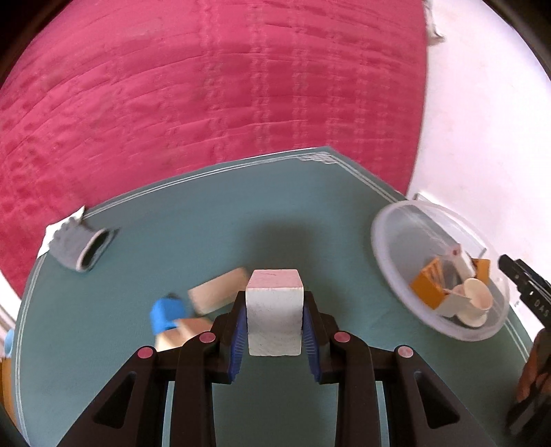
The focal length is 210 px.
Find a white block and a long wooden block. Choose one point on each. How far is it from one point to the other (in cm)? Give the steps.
White block: pixel (274, 294), depth ≈ 10.9 cm
Long wooden block: pixel (217, 292), depth ≈ 19.6 cm
Difference in the image plane ≈ 6.1 cm
Depth difference = 19.6 - 10.9 = 8.7 cm
Distance = sqrt(difference in the image plane^2 + depth difference^2) = sqrt(6.1^2 + 8.7^2) = 10.6 cm
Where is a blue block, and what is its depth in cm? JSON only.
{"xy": [167, 309], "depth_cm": 17.6}
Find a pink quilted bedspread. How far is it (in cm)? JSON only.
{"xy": [127, 95], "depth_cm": 26.7}
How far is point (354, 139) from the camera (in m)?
0.553
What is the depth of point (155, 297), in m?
0.203
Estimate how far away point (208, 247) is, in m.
0.260
